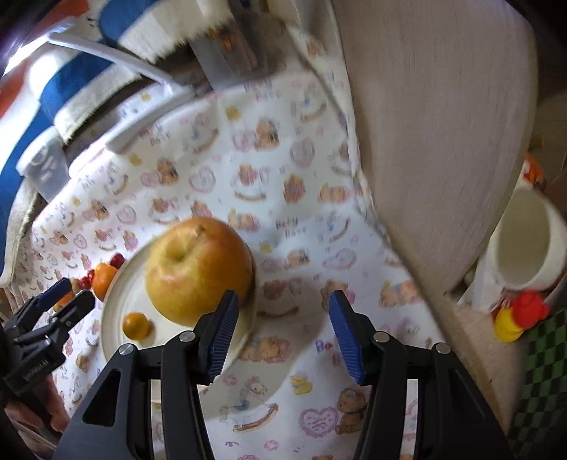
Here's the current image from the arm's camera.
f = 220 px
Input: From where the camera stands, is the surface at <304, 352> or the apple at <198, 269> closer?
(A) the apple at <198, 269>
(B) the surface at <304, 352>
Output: A
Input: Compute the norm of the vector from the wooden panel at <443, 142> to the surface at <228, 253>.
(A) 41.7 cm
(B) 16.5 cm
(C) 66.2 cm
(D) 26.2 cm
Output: B
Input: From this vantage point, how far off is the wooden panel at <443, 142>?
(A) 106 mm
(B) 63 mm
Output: A
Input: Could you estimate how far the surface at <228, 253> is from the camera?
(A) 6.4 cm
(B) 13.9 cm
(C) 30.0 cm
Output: B
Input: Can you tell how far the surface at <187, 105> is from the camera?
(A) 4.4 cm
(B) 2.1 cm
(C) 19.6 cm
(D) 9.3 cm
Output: C
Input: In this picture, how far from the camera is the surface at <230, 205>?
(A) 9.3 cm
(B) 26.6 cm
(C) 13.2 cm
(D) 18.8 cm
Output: B
